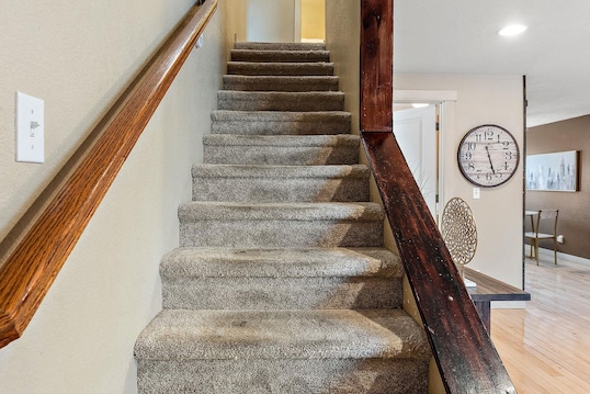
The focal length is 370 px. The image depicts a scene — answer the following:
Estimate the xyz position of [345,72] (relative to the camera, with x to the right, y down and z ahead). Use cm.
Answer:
(36, -87, 262)

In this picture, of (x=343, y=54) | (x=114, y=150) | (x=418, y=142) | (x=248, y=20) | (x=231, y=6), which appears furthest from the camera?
(x=248, y=20)

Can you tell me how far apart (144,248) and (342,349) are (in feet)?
2.40

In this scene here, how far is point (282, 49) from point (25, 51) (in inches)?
135

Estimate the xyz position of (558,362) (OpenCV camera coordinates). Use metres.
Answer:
(1.83, 1.15, 2.61)

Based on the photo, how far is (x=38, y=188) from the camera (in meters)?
0.69

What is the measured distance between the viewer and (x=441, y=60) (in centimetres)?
336

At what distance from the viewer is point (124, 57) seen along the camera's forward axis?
107cm

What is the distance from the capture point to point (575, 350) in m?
2.80

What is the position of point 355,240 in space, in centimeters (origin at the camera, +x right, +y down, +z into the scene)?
(28, 20, 172)

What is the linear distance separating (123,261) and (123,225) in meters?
0.11

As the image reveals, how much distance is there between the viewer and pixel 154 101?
1034 millimetres

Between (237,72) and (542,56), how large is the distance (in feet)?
8.45

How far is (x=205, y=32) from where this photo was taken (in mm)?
2211

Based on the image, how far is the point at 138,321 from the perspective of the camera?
1.17 m

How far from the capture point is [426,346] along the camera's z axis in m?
1.19

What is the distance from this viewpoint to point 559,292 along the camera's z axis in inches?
172

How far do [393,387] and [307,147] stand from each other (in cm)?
137

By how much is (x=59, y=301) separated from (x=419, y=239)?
1141mm

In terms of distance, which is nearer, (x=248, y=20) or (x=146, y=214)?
(x=146, y=214)

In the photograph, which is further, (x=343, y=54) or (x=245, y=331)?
(x=343, y=54)

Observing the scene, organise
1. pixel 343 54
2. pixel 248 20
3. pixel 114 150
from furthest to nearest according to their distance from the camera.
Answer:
pixel 248 20
pixel 343 54
pixel 114 150

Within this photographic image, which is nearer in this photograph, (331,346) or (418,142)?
(331,346)
